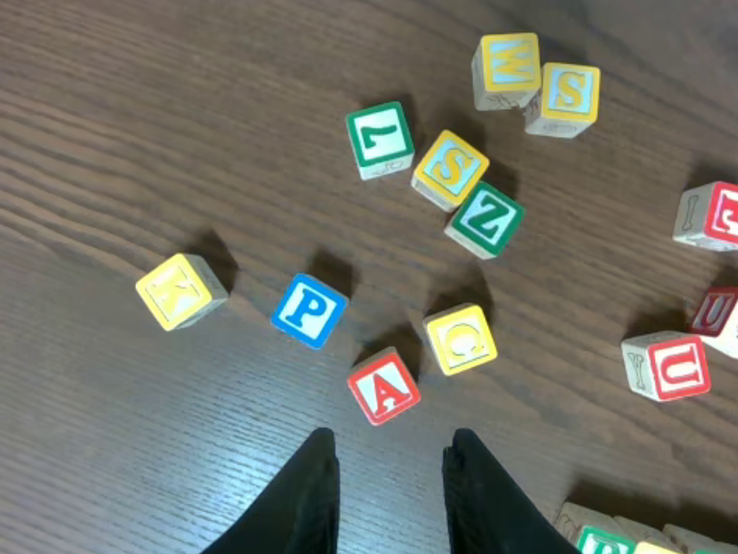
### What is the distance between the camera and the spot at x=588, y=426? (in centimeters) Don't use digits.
twenty-nine centimetres

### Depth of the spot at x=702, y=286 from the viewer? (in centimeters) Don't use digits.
twenty-nine centimetres

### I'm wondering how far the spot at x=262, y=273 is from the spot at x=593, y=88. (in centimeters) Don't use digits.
twenty-one centimetres

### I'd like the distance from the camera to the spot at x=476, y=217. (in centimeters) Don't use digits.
twenty-six centimetres

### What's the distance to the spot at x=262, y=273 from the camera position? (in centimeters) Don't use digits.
thirty centimetres

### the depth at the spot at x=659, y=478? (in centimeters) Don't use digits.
twenty-nine centimetres

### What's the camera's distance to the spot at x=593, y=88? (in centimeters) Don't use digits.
twenty-six centimetres

